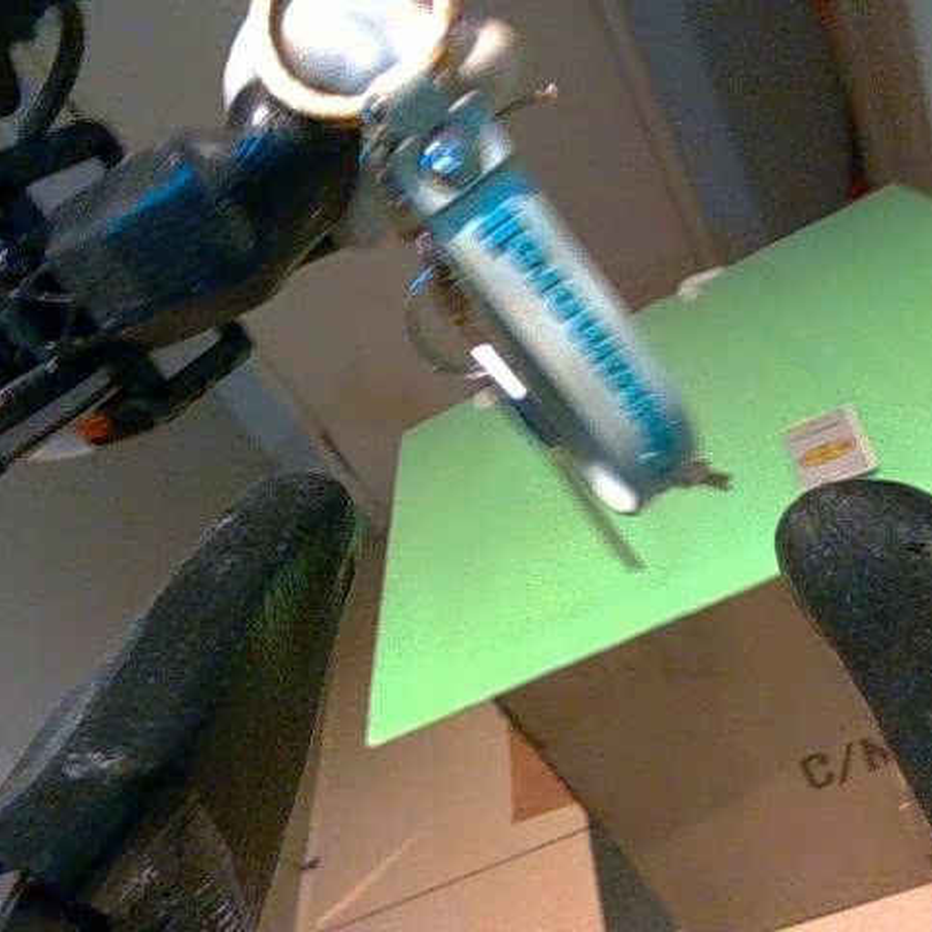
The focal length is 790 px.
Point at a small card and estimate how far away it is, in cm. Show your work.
Location: (830, 447)
Opposite edges: (794, 463), (865, 436)
Size in pixels = √((865 − 794)² + (463 − 436)²) = 76 px
Actual size ≈ 5.2 cm
Depth = focal length × actual size ÷ size in pixels = 790 × 5.2 ÷ 76 = 54.1 cm
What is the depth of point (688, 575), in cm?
55.4
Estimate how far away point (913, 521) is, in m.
0.081
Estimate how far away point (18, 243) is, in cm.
15.6
